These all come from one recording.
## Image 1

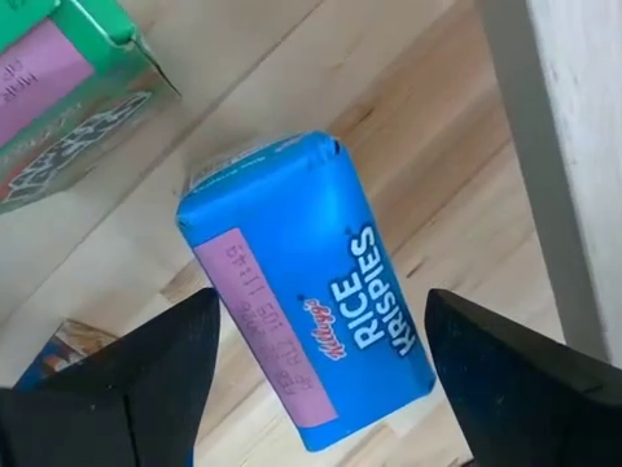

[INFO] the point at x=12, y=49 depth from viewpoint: 70 mm
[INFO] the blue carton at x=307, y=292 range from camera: 93 mm
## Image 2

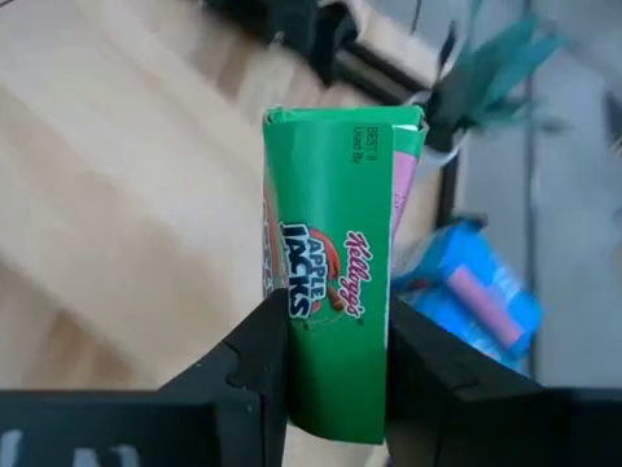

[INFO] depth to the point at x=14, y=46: 260 mm
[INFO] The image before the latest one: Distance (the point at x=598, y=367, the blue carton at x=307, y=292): 53 mm
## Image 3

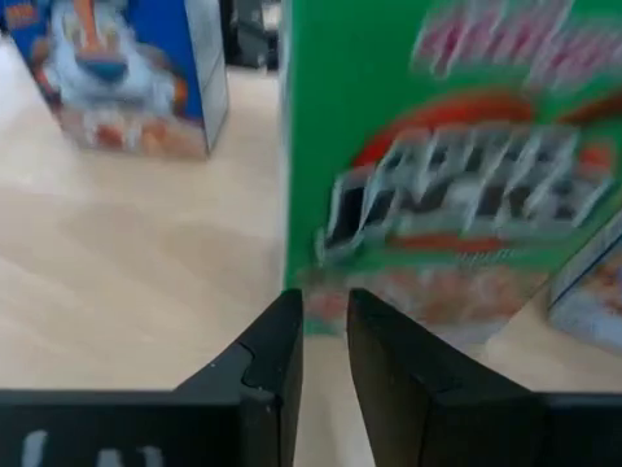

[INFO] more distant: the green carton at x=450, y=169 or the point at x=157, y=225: the point at x=157, y=225
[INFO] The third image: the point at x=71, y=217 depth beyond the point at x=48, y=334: 33 mm
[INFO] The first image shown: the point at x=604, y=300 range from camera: 85 mm
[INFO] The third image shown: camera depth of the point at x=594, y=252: 131 mm
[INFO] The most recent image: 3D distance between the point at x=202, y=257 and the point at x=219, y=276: 12 mm
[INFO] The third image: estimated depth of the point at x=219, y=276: 156 mm
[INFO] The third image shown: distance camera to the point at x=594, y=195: 91 mm
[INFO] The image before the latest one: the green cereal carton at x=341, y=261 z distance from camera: 84 mm
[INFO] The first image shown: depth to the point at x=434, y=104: 225 mm
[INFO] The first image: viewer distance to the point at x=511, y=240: 256 mm
